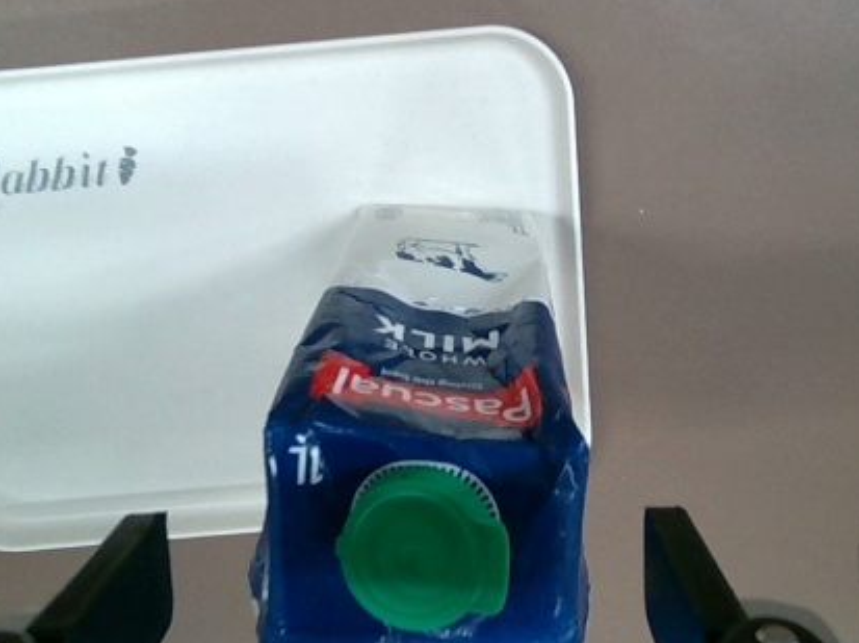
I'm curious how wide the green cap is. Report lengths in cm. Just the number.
3.4

